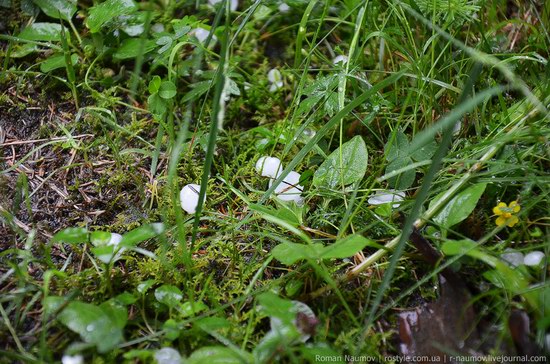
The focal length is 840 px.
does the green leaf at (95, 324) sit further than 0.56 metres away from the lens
No.
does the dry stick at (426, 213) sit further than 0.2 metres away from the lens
Yes.
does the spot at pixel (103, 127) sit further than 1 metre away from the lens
No.
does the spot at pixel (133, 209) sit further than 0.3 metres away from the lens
Yes.
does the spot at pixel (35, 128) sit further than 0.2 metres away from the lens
Yes.
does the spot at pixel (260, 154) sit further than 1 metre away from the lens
No.
